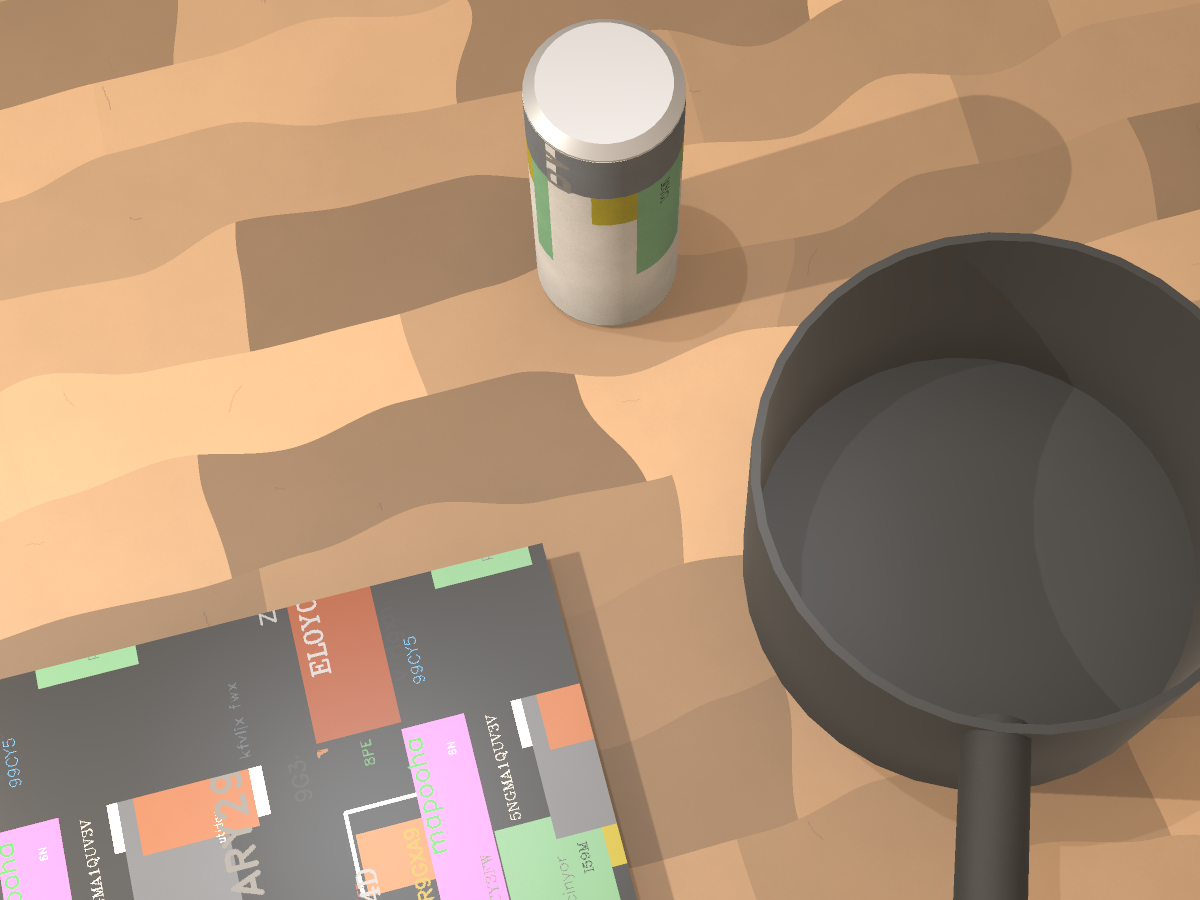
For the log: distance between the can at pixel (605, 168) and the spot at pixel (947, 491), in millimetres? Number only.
185
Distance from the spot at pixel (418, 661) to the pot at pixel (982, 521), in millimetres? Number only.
209
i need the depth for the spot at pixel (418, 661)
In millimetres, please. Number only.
715
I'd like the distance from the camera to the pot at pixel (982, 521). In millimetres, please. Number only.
742
